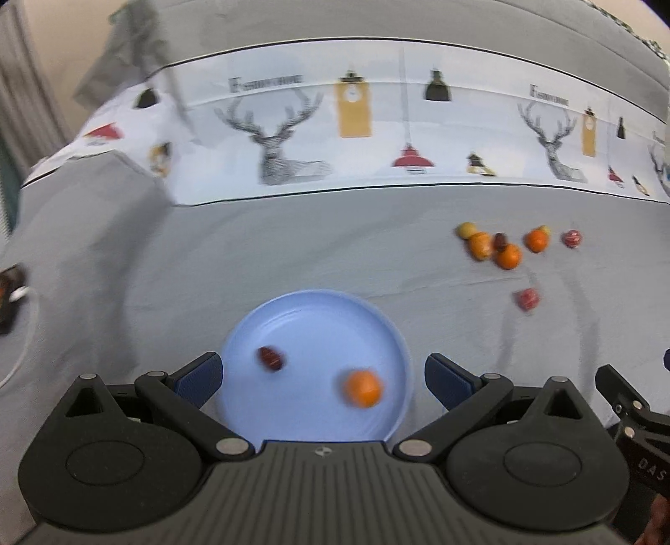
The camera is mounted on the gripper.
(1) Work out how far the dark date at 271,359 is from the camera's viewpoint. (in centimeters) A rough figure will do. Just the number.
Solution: 32
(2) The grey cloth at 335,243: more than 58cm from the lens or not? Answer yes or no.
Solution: no
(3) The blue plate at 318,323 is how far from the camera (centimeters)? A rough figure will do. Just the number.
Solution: 36
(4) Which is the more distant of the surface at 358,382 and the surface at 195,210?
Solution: surface at 195,210
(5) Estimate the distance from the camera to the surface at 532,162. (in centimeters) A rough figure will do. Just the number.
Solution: 54
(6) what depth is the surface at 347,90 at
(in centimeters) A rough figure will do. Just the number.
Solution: 50
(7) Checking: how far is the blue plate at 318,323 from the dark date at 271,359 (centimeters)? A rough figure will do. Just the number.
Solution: 7
